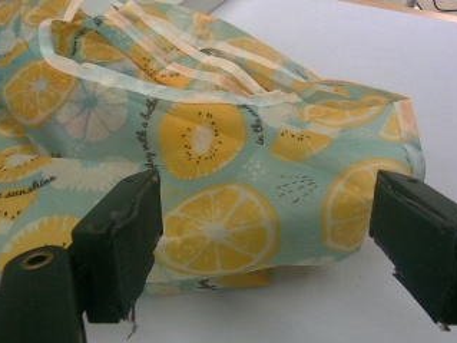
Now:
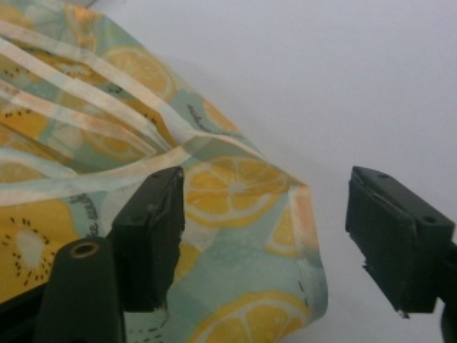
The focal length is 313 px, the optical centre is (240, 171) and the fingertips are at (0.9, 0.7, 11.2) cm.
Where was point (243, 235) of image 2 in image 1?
[361, 130]
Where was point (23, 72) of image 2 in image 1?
[175, 50]
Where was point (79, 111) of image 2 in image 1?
[215, 73]
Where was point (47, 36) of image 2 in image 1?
[176, 27]
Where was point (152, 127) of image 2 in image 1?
[263, 90]
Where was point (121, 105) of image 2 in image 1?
[243, 72]
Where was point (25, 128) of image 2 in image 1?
[174, 84]
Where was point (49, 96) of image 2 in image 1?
[191, 66]
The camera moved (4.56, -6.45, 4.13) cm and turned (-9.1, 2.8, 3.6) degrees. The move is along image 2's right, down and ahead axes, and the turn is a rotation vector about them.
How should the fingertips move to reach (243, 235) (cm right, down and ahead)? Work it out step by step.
Match in image 1: (361, 130)
Lens distortion: small
With the camera's turn undone = (361, 130) rotated by (9.1, -2.8, -3.6) degrees = (343, 72)
Shift in y = 72 - 235 = -163 px
Pixels from centre = 72 - 171 = -99 px
Depth = (focal length * move down - pixels from centre * move ahead) / shift = (313 * (-6.45) - (-99) * 4.13) / (-163) = (-2018.85 - (-408.87)) / (-163) = -1609.98 / (-163) = 9.9 cm
Right of the camera = (x - centre x) * depth / focal length = (243 - 240) * 9.9 / 313 = 0.1 cm
Down from the camera = (y - centre y) * depth / focal length = (235 - 171) * 9.9 / 313 = 2.0 cm
Offset = (right, down, depth) - fingertips = (0.1, 2.0, 9.9) - (0.9, 0.7, 11.2) = (-0.8, 1.3, -1.3) cm
Between the fingers? yes
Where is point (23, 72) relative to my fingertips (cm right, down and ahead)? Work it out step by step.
Match in image 1: (175, 50)
Lens distortion: small
With the camera's turn undone = (175, 50) rotated by (9.1, -2.8, -3.6) degrees = (143, -8)
Shift in x = 143 - 23 = 120 px
Pixels from centre = 143 - 240 = -97 px
Depth = (focal length * move right - pixels from centre * move ahead) / shift = (313 * 4.56 - (-97) * 4.13) / 120 = (1427.28 - (-400.61)) / 120 = 1827.89 / 120 = 15.2 cm
Right of the camera ~ -10.7 cm
Down from the camera ~ -4.9 cm
Offset = (right, down, depth) - fingertips = (-10.7, -4.9, 15.2) - (0.9, 0.7, 11.2) = (-11.6, -5.6, 4.0) cm
Between the fingers? no
